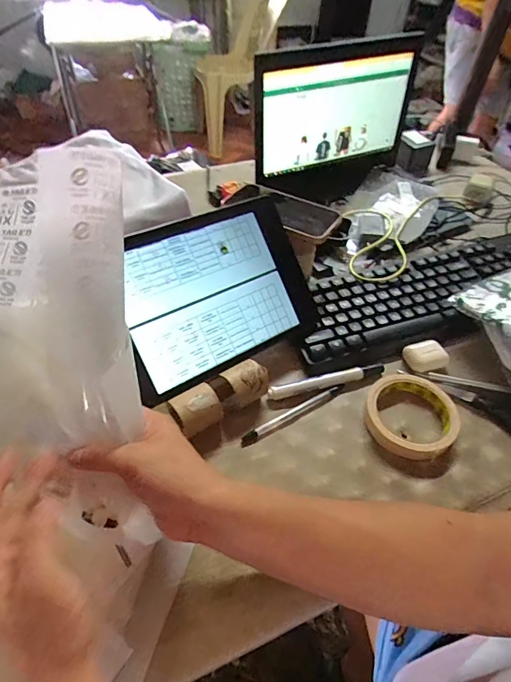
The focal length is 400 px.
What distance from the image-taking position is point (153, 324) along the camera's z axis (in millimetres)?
404

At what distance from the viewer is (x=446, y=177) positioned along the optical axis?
782 mm

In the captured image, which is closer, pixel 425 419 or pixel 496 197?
pixel 425 419

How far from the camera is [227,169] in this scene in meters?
0.81

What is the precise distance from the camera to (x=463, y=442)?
1.400 feet

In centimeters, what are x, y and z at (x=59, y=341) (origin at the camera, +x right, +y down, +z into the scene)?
(-15.5, 0.1, 31.8)

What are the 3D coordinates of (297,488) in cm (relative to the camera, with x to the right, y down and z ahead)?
(4.0, 14.1, 38.7)

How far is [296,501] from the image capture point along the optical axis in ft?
0.99

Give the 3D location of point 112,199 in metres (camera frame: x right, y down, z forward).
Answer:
(-0.116, -0.115, 0.328)

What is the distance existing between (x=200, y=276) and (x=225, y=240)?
0.05m

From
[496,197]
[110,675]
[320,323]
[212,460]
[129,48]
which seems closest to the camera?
[110,675]

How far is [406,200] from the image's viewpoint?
2.450 ft

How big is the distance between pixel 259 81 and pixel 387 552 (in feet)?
2.10

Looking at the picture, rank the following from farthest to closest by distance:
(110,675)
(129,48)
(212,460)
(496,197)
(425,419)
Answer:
(129,48) > (496,197) > (425,419) > (212,460) > (110,675)

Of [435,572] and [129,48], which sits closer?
[435,572]

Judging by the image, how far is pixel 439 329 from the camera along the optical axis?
509mm

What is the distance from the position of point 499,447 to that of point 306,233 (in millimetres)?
317

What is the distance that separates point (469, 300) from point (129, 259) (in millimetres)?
396

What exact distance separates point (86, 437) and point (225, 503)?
123 millimetres

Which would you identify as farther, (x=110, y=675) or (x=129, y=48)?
(x=129, y=48)

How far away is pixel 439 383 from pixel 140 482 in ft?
1.18

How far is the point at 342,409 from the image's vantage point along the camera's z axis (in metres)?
0.45

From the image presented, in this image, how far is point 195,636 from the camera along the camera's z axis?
0.31m
